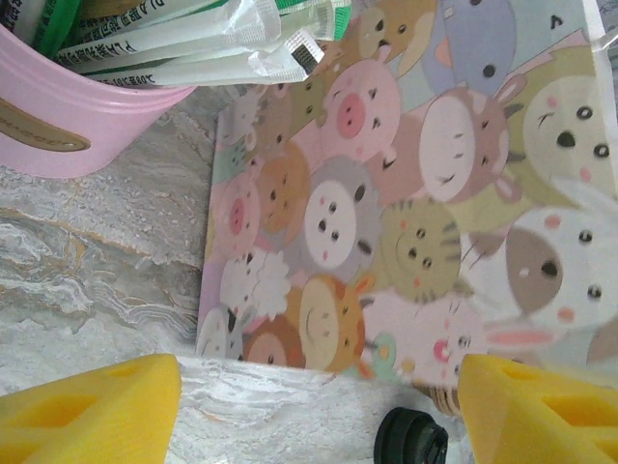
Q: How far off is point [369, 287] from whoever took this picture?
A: Roughly 201 mm.
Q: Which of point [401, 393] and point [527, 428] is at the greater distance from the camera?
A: Point [401, 393] is the more distant one.
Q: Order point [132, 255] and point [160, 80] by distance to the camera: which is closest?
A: Should be point [160, 80].
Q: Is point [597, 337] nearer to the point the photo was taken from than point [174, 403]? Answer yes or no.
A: No
